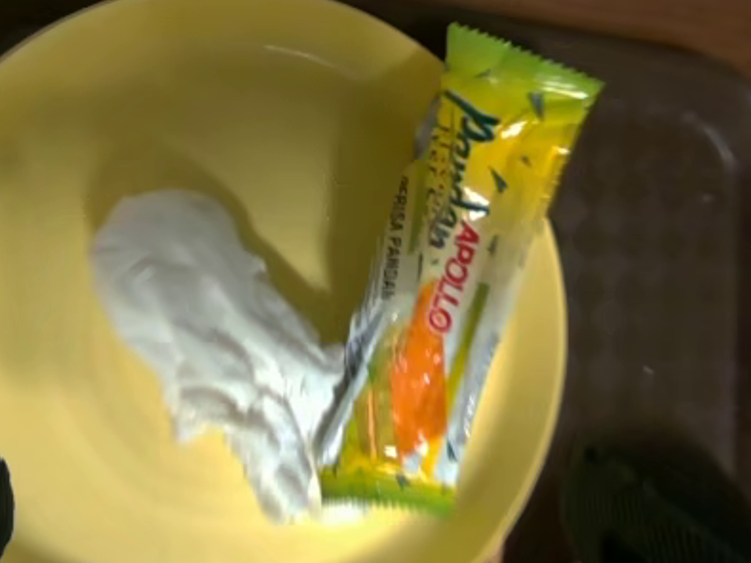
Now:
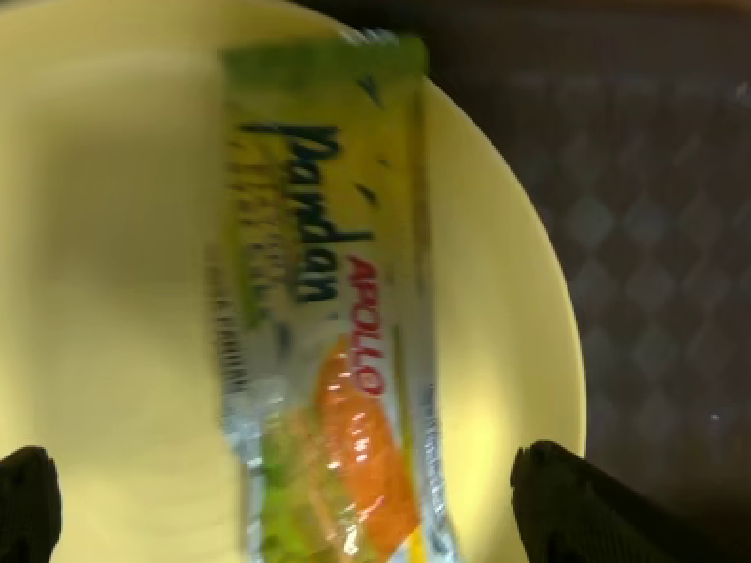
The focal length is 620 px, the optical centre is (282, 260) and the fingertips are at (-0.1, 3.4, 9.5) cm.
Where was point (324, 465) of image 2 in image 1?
[389, 375]
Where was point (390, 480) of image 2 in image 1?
[429, 398]
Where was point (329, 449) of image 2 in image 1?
[396, 364]
